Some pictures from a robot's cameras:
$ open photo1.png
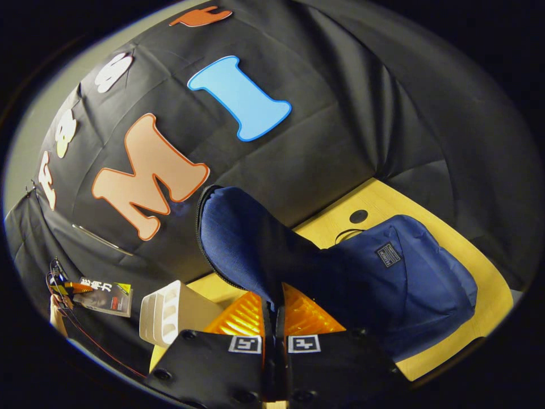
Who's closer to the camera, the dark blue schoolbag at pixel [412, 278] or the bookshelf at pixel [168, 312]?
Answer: Should be the dark blue schoolbag.
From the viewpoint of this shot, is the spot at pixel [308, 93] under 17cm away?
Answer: No.
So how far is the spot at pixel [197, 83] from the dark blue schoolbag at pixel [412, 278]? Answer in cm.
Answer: I get 67.2cm.
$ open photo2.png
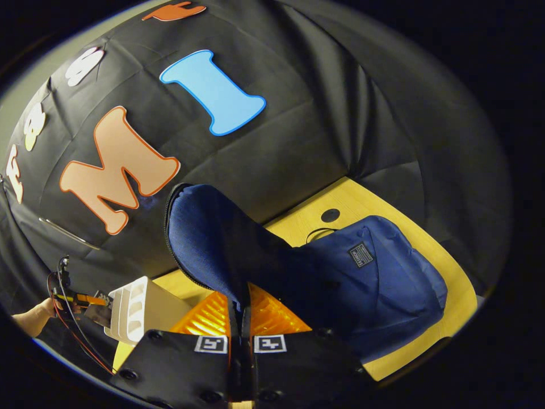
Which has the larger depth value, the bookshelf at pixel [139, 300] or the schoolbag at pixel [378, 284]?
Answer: I'd go with the bookshelf.
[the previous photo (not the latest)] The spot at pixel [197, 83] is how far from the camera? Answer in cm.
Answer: 35.4cm, roughly.
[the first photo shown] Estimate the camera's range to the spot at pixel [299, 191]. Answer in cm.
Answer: The depth is 52.0cm.
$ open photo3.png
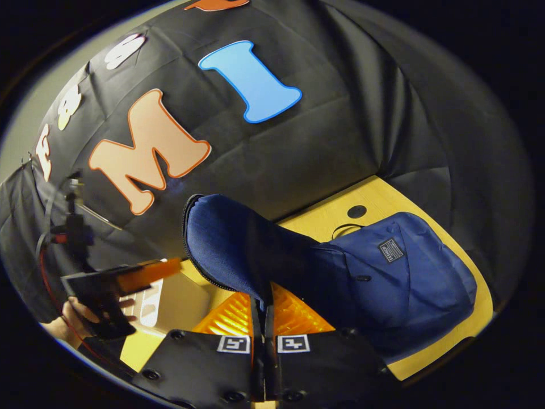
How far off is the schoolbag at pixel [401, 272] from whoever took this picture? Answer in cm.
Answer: About 21.5cm from the camera.
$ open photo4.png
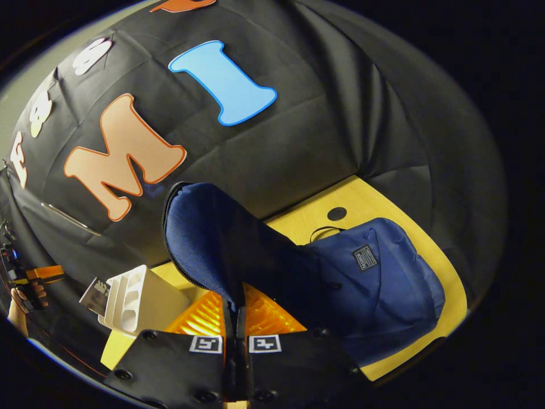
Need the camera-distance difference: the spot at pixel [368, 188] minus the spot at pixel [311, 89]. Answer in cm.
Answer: It's 10.6cm deeper.
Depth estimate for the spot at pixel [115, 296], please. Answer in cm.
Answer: It's roughly 34.7cm from the lens.
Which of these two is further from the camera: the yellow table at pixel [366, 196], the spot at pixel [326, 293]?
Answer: The yellow table at pixel [366, 196] is deeper.
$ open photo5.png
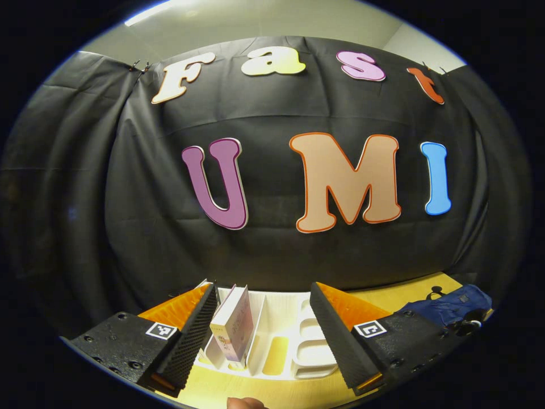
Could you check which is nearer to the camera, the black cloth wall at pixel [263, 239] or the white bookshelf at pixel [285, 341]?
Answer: The white bookshelf is closer.
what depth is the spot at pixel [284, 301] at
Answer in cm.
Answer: The spot at pixel [284, 301] sits about 38.7cm away.
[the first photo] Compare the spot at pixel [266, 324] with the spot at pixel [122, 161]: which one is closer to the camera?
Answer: The spot at pixel [266, 324] is closer.
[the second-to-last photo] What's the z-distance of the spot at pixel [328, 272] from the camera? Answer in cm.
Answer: It's 29.1cm away.
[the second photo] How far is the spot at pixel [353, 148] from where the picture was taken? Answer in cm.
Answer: Its depth is about 51.3cm.
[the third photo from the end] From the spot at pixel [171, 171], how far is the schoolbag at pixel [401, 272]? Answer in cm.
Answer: My estimate is 58.6cm.
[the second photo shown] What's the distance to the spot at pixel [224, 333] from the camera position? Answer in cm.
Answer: It's 6.9cm away.
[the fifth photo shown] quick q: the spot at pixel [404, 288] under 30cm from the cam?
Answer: No.
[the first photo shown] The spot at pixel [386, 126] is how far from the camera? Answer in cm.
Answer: That's 43.2cm.
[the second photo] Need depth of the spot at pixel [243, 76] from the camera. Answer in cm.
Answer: 35.2cm or so.
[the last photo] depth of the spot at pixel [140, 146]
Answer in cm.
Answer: The camera is 53.7cm from the spot at pixel [140, 146].
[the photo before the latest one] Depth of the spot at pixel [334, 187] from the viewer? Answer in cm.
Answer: About 56.3cm.
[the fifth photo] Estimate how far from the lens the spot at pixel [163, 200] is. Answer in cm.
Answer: I'd say 58.1cm.
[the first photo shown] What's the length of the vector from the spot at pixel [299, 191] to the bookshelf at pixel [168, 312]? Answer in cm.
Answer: I'd say 54.4cm.
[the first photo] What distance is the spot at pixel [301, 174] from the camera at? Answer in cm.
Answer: That's 49.2cm.
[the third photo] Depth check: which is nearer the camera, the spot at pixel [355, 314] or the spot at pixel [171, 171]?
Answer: It's the spot at pixel [355, 314].
